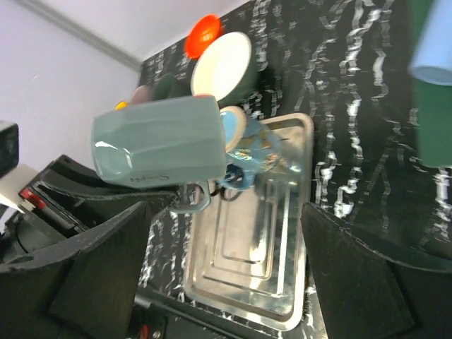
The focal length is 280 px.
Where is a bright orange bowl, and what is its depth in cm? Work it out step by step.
Pixel: (206, 31)
Endpoints: (185, 52), (219, 18)
Size in pixels = √((219 − 185)² + (52 − 18)²) = 48 px
Actual size ≈ 11.5 cm
Depth = focal length × actual size ÷ size in pixels = 280 × 11.5 ÷ 48 = 67.1 cm
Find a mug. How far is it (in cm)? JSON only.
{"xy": [253, 146], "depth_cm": 43.8}
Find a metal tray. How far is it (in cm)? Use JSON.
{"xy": [245, 268], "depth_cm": 47.9}
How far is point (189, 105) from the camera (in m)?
0.239
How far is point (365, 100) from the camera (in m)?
0.417
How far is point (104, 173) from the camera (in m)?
0.237
